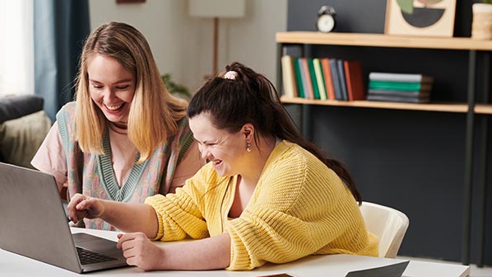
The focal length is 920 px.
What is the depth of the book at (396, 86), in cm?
430.5
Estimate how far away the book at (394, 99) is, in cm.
430.5
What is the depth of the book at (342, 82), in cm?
435.5
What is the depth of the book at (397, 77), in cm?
431.2
